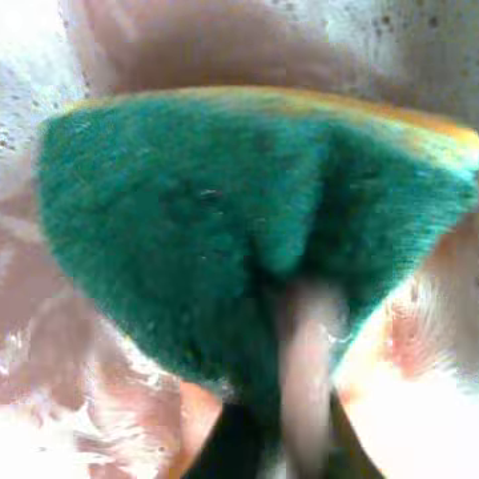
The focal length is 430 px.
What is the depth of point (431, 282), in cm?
9.3
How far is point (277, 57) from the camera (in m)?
0.083
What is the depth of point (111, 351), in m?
0.096
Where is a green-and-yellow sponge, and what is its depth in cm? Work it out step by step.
Location: (260, 225)
Edge pixels: (139, 93), (380, 304)
Span in pixels = √((380 − 139)² + (304 − 93)²) = 320 px
True span ≈ 6.0 cm
Depth = focal length × true span / span in pixels = 430 × 6.0 / 320 = 8.1 cm
